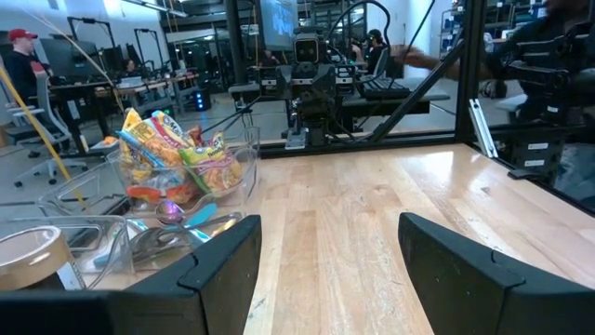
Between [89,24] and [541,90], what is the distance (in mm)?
5550

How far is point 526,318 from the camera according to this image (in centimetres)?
5.3

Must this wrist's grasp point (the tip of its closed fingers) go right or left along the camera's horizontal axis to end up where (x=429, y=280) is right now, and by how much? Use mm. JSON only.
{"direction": "right", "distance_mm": 27}

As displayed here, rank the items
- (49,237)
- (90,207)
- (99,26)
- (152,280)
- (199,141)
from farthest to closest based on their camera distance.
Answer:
(99,26)
(199,141)
(90,207)
(49,237)
(152,280)

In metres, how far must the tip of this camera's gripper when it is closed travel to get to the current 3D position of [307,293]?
0.241

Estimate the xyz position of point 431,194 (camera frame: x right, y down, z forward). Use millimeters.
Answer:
(221, 41, 503)

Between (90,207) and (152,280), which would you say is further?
(90,207)

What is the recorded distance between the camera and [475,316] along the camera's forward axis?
0.066m

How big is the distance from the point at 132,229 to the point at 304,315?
13.18 inches

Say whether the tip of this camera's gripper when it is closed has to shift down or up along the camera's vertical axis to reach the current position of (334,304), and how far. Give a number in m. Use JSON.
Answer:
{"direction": "down", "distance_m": 0.118}

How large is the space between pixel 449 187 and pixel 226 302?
20.70 inches

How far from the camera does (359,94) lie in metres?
1.093

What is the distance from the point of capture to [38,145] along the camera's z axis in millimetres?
3708

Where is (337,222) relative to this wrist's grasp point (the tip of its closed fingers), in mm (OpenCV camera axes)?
(47, 59, 340)

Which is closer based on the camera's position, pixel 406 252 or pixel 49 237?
pixel 406 252

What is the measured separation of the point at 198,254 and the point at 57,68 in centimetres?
480.9

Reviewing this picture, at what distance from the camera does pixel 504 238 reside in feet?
1.232

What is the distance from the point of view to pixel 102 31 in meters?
4.509

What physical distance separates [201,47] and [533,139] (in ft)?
17.197

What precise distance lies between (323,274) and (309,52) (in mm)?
414

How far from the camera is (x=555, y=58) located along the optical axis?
0.699m

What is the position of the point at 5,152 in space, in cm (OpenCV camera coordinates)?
(-409.2, -25.1, 414.0)

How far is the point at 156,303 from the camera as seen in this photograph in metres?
0.045

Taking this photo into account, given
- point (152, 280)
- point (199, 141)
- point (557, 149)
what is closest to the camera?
point (152, 280)

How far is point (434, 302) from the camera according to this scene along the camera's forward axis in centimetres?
8.3

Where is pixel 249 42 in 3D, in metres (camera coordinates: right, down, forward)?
(-0.193, -0.490, 1.150)

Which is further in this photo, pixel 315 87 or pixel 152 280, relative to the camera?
pixel 315 87
